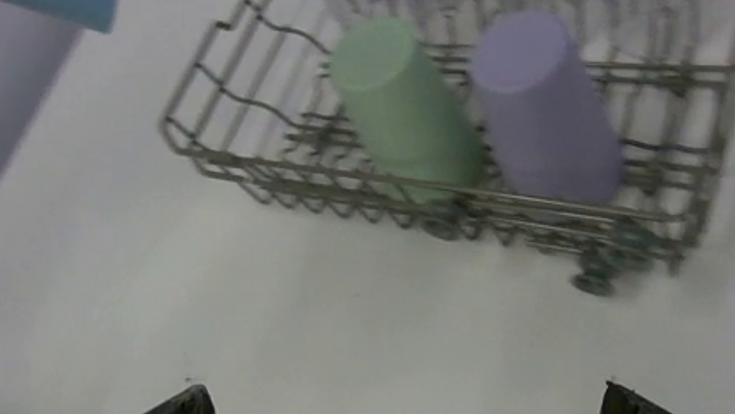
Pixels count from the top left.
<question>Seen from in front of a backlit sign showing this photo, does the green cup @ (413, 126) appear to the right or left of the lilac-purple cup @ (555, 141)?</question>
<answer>left</answer>
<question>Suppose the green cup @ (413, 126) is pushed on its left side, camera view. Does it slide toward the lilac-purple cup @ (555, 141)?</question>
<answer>yes</answer>
